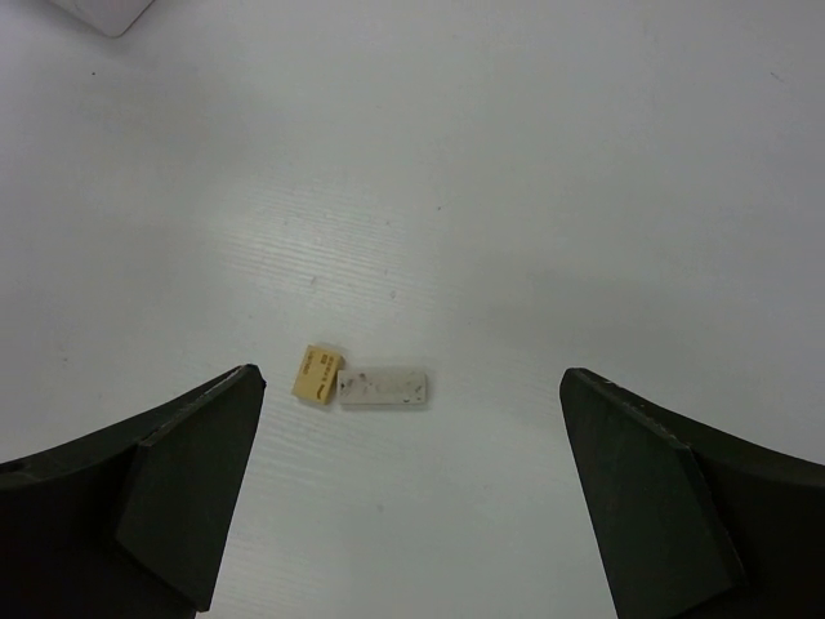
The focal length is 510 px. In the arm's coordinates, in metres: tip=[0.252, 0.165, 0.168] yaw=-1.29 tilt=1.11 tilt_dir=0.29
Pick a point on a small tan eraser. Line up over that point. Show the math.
Small tan eraser: pixel (319, 366)
Going straight down, the gripper lands at: (419, 410)
Offset right in the image: about -0.060 m
Offset up in the image: about 0.026 m
Image right, in the arm's axes = (cos(yaw), sin(yaw)) = (cos(-1.29), sin(-1.29)) = (0.277, -0.961)
Image up, in the arm's axes = (-sin(yaw), cos(yaw)) = (0.961, 0.277)
Move = offset right * image right + offset up * image up = -0.060 * (0.277, -0.961) + 0.026 * (0.961, 0.277) = (0.008, 0.065) m
Target = tip + move = (0.252, 0.165) + (0.008, 0.065) = (0.260, 0.230) m
Distance to move = sqrt(0.008^2 + 0.065^2) = 0.065 m
Lined up to begin with (within 0.02 m)? 0.065 >= 0.02, so no
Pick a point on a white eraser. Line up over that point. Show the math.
White eraser: pixel (379, 386)
Going straight down, the gripper lands at: (419, 410)
Offset right in the image: about -0.024 m
Offset up in the image: about 0.014 m
Image right, in the arm's axes = (cos(yaw), sin(yaw)) = (cos(-1.29), sin(-1.29)) = (0.277, -0.961)
Image up, in the arm's axes = (-sin(yaw), cos(yaw)) = (0.961, 0.277)
Move = offset right * image right + offset up * image up = -0.024 * (0.277, -0.961) + 0.014 * (0.961, 0.277) = (0.007, 0.027) m
Target = tip + move = (0.252, 0.165) + (0.007, 0.027) = (0.259, 0.192) m
Distance to move = sqrt(0.007^2 + 0.027^2) = 0.028 m
Lined up to begin with (within 0.02 m)? 0.028 >= 0.02, so no
